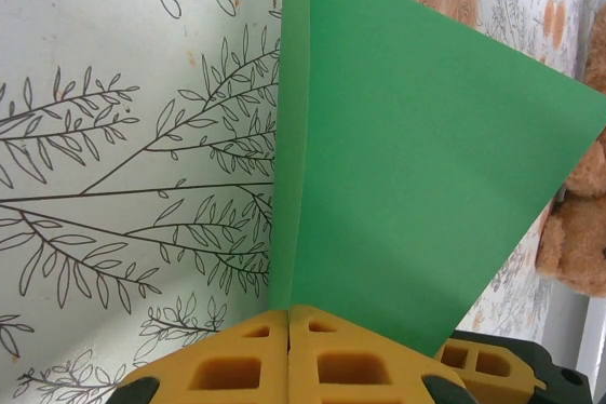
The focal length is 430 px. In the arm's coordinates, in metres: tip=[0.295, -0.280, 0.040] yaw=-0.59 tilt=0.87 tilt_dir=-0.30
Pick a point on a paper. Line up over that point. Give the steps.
Paper: at (405, 161)
Spot straight below the gripper: (203, 287)
Gap right in the image ≈ 0.034 m
Gap up in the image ≈ 0.034 m
Image right, in the arm's axes = (cos(yaw), sin(yaw)) = (cos(-0.59), sin(-0.59)) = (0.831, -0.556)
Image up, in the arm's axes = (-sin(yaw), cos(yaw)) = (0.556, 0.831)
Move = gap right × image right + gap up × image up = 0.034 × (0.831, -0.556) + 0.034 × (0.556, 0.831) = (0.047, 0.009) m
Target = tip + move = (0.295, -0.280) + (0.047, 0.009) = (0.342, -0.271) m
Distance to move = √(0.047² + 0.009²) = 0.048 m
Lined up to begin with (within 0.02 m)? 0.048 ≥ 0.02, so no
